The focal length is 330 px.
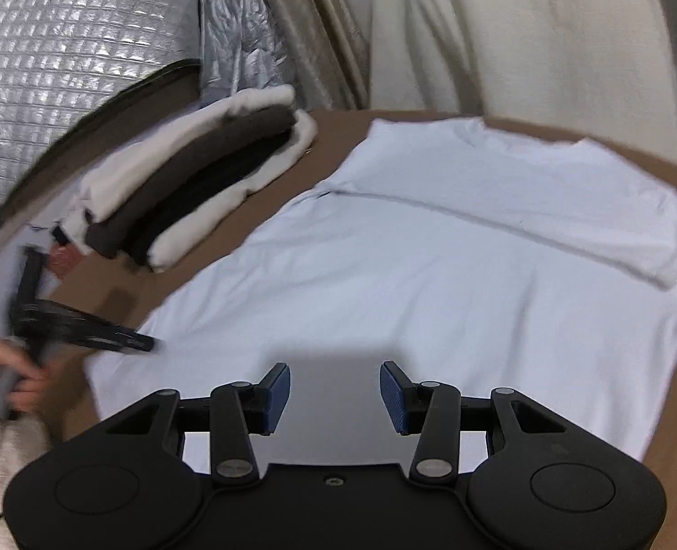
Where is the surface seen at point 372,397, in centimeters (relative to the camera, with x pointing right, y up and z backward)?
(2.2, -7.8, -20.8)

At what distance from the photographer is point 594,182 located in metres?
0.28

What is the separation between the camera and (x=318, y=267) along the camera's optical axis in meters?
0.32

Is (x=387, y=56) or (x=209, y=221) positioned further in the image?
(x=387, y=56)

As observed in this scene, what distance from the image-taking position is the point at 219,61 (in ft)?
3.29

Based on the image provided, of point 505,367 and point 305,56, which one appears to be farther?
point 305,56

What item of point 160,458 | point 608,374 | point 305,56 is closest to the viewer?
point 160,458

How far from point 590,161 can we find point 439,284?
0.852 ft

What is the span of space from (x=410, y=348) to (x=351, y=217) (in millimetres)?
185

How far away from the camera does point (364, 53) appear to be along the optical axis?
1123 mm

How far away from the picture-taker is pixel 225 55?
99.1 cm

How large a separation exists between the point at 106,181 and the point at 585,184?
57.5 cm

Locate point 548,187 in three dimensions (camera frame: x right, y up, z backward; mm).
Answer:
(215, 93, -295)

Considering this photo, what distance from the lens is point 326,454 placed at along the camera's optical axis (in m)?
0.19

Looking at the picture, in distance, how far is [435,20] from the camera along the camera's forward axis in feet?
1.91

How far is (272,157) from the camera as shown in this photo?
0.54m

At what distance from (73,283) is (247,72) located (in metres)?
0.89
